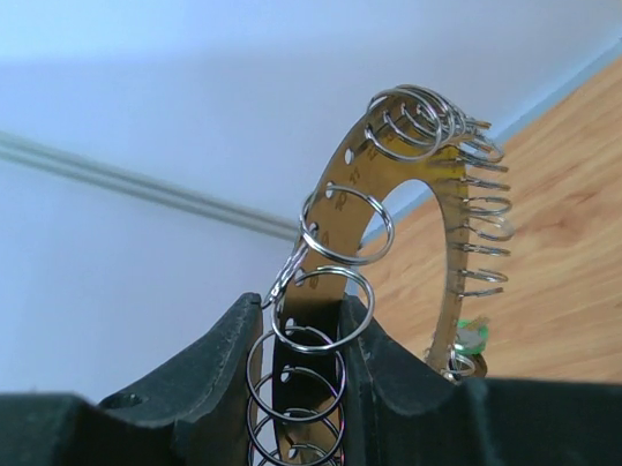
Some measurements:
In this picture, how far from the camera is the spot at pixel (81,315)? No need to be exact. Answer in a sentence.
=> The depth of the spot at pixel (81,315) is 29 in.
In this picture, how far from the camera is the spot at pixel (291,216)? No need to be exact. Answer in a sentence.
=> The depth of the spot at pixel (291,216) is 36 in.
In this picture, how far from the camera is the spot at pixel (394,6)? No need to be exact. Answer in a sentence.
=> The depth of the spot at pixel (394,6) is 21 in.
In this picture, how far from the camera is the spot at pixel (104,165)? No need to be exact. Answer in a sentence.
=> The depth of the spot at pixel (104,165) is 32 in.
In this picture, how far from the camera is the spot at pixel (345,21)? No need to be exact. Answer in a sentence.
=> The depth of the spot at pixel (345,21) is 22 in.
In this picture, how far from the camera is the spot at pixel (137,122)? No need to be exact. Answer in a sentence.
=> The depth of the spot at pixel (137,122) is 29 in.
